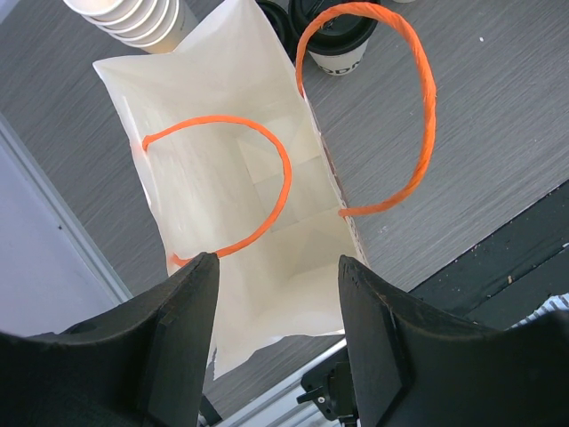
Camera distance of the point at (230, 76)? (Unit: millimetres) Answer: 282 mm.
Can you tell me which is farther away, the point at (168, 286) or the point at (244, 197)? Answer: The point at (244, 197).
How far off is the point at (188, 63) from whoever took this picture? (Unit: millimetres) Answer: 234 mm.
